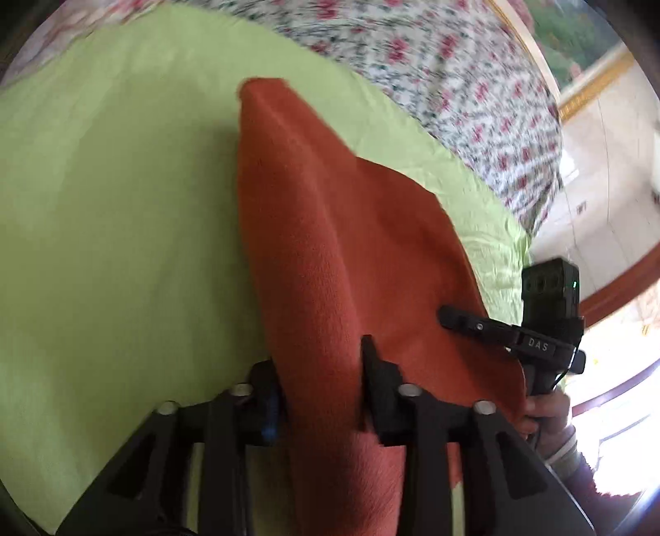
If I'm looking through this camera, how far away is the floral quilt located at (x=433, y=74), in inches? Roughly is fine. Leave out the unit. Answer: 13
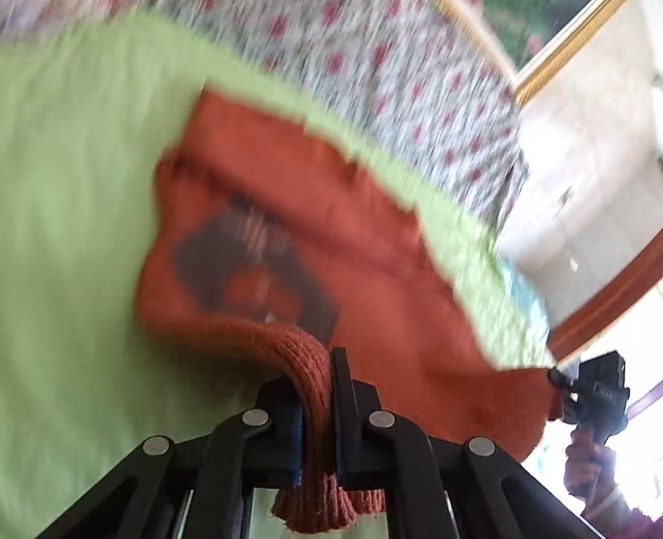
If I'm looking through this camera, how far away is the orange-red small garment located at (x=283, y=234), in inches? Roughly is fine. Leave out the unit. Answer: 14
